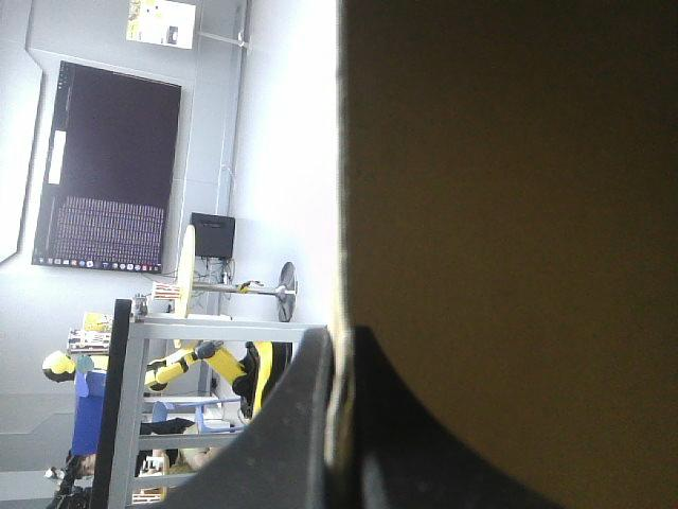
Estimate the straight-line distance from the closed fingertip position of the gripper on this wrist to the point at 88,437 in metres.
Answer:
2.305

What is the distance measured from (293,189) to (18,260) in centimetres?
345.3

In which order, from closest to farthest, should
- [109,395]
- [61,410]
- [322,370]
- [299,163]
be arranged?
[322,370] < [109,395] < [299,163] < [61,410]

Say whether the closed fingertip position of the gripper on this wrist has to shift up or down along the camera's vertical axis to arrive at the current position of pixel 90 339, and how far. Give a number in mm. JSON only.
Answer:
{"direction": "down", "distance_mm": 536}

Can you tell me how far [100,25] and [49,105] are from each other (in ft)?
3.595

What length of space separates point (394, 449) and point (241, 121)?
651.2cm

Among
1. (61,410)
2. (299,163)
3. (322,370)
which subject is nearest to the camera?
(322,370)

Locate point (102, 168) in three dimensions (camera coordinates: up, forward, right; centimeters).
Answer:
(68.7, 599.5, -264.2)

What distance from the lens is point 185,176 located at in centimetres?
633.2

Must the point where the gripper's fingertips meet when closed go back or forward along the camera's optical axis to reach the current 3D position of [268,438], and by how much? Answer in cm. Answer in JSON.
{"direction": "back", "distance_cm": 4.5}

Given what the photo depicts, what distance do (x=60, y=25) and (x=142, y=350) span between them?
17.973 feet

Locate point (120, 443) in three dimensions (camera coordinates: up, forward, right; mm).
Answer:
(-716, 1758, -713)

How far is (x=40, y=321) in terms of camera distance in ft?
18.727

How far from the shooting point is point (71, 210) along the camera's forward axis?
5.865 m

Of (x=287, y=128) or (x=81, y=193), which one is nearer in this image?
(x=287, y=128)

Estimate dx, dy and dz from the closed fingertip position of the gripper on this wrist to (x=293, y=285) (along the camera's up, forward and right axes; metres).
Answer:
(-0.410, 3.900, -0.316)

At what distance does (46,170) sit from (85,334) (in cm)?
379.0

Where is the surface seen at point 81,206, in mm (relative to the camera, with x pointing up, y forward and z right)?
(249, 5903, -2836)

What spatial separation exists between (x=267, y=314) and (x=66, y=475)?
2.425 m

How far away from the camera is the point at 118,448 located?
5.748ft

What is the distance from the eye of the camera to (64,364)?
342.2 cm

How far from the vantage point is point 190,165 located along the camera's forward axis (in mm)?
6357

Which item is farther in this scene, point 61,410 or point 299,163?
point 61,410

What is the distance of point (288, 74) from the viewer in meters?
4.744

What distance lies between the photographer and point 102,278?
233.66 inches

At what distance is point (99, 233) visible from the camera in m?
5.962

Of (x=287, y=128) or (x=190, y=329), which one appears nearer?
(x=190, y=329)
